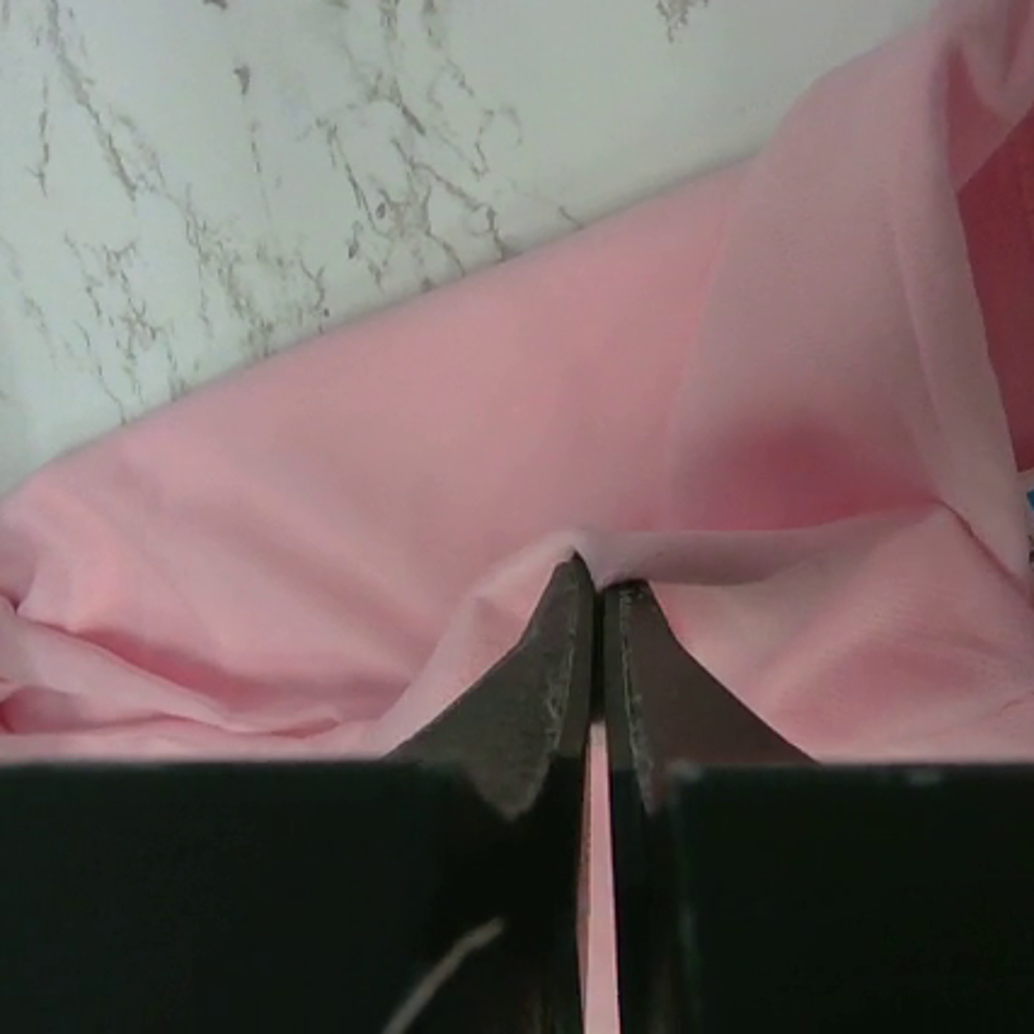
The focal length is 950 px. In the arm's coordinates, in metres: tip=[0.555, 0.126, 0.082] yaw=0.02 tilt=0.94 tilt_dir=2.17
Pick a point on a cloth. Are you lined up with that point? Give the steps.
Cloth: pixel (768, 393)
Spot straight below the gripper: (742, 537)
Error right in the image ≈ 0.009 m
Error up in the image ≈ 0.029 m
Image right, in the arm's axes = (cos(yaw), sin(yaw)) = (cos(0.02), sin(0.02)) = (1.000, 0.020)
Image up, in the arm's axes = (-sin(yaw), cos(yaw)) = (-0.020, 1.000)
Move = error right · image right + error up · image up = 0.009 · (1.000, 0.020) + 0.029 · (-0.020, 1.000) = (0.008, 0.029) m
New position = tip + move = (0.555, 0.126) + (0.008, 0.029) = (0.563, 0.155) m
Length of the move = √(0.008² + 0.029²) = 0.030 m
Lined up (within 0.02 m)? 0.030 ≥ 0.02, so no
